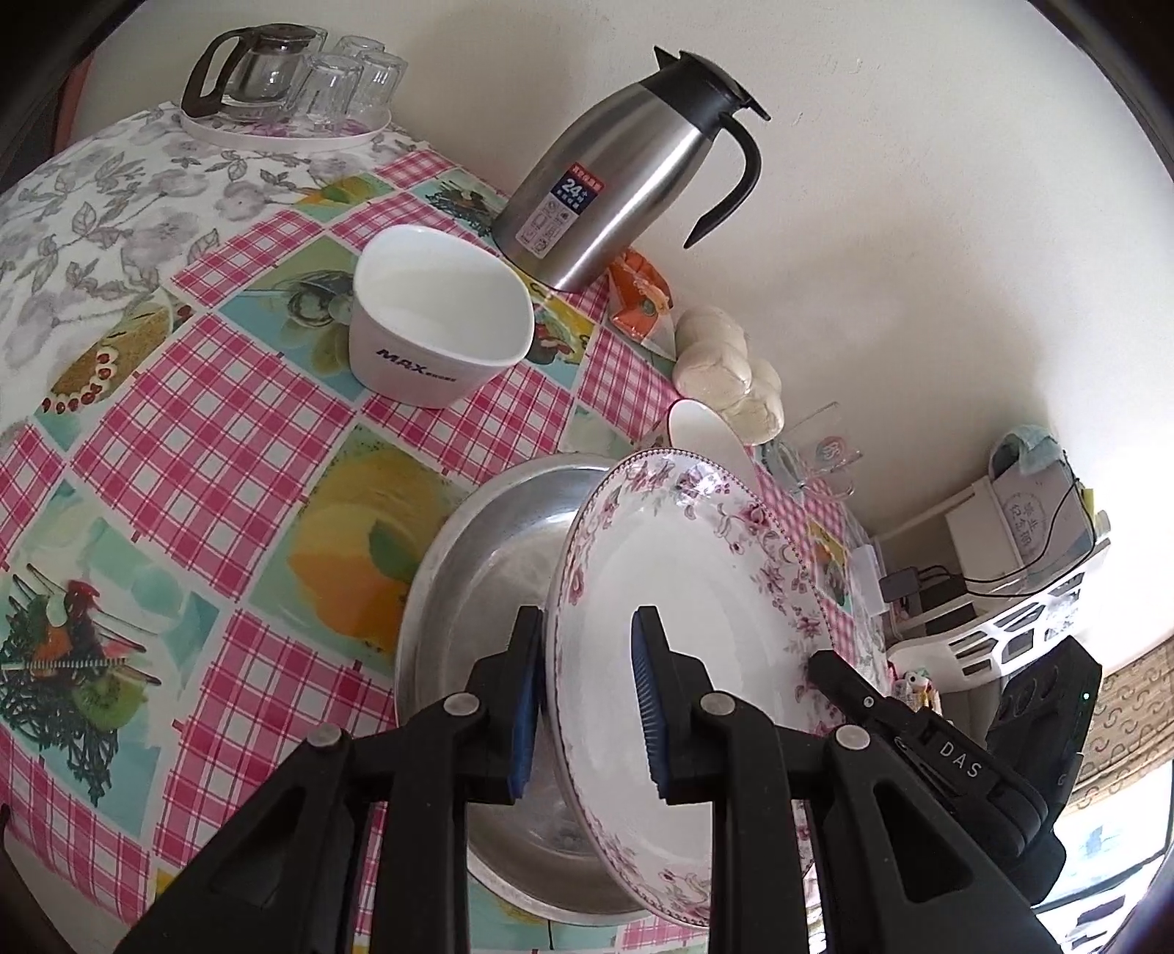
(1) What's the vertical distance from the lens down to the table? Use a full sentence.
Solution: The lens's height over the table is 20.8 centimeters.
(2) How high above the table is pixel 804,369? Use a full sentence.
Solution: Pixel 804,369 is 8.2 centimeters above the table.
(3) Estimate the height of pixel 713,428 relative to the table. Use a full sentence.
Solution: Measured up from the table, pixel 713,428 is at 5.2 centimeters.
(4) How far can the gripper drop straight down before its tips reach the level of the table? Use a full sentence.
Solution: To bring its tips level with the table, the hand must descend 10.4 centimeters.
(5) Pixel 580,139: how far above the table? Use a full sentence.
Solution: Relative to the table, the height of pixel 580,139 is 13.2 centimeters.
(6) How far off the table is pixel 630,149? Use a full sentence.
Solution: Measured up from the table, pixel 630,149 is at 15.3 centimeters.
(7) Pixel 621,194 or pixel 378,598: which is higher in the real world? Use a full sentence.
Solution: Of pixel 621,194 and pixel 378,598, pixel 621,194 is higher.
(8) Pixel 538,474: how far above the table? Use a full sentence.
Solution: Measured up from the table, pixel 538,474 is at 6.3 centimeters.
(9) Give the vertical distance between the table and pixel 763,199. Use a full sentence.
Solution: Pixel 763,199 is 19.9 centimeters above the table.
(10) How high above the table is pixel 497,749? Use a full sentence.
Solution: Relative to the table, the height of pixel 497,749 is 13.3 centimeters.
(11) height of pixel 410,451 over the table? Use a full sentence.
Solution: Pixel 410,451 is 0.0 centimeters above the table.
